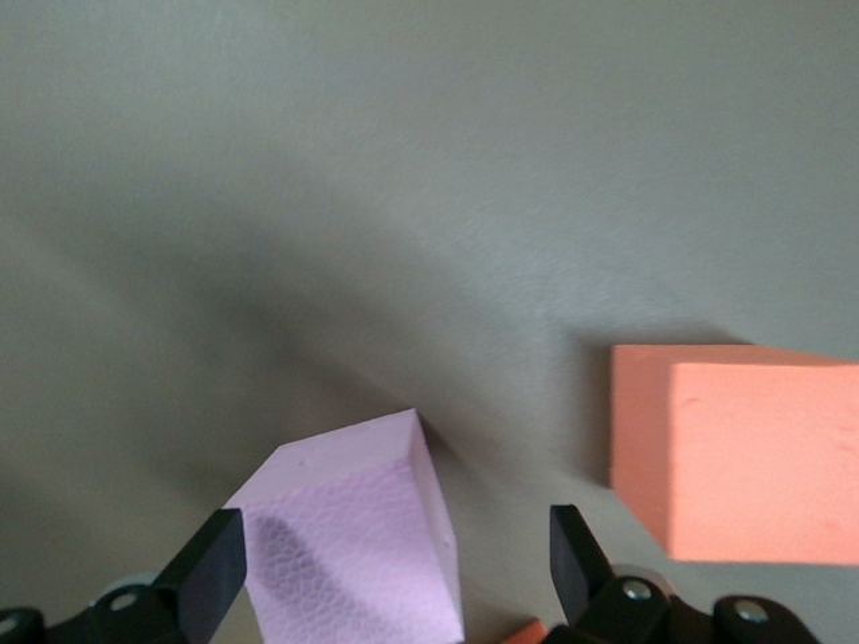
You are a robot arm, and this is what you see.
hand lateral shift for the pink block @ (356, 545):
left: 0.4 inches
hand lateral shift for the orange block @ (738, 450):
right: 3.9 inches
